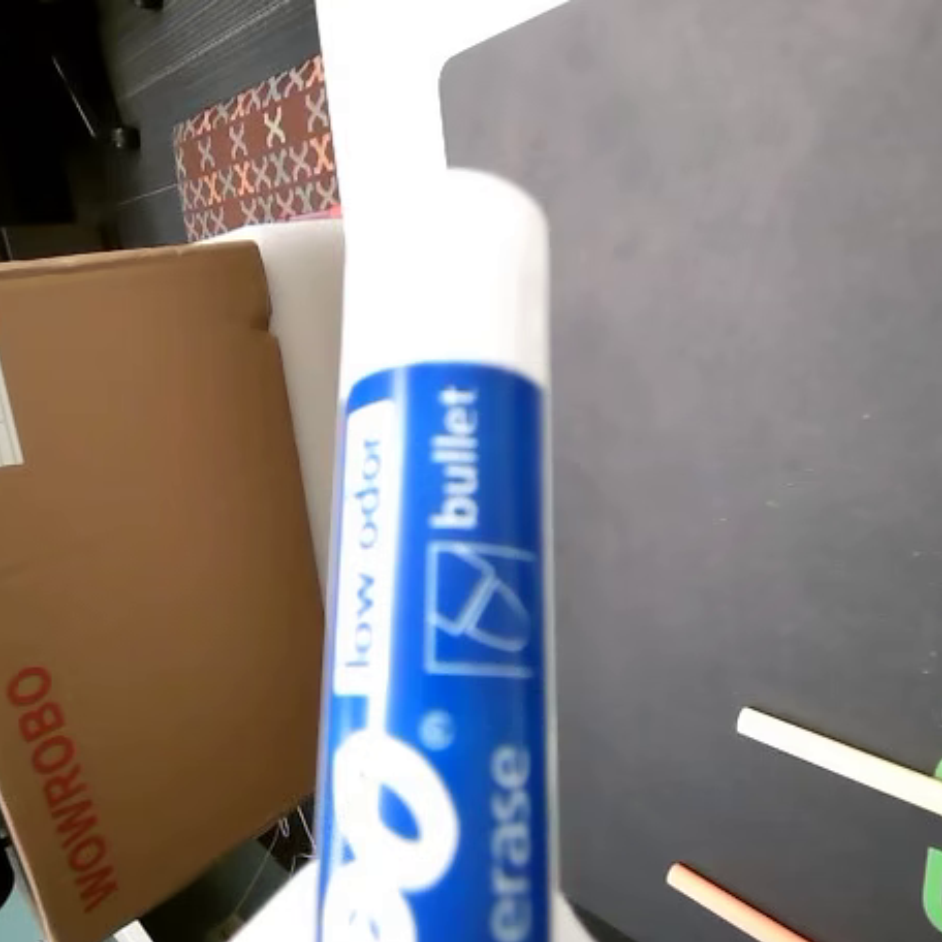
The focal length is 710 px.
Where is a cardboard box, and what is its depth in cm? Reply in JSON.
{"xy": [87, 600], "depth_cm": 41.1}
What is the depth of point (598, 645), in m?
0.311
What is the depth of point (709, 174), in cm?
22.0
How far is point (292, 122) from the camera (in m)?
1.342
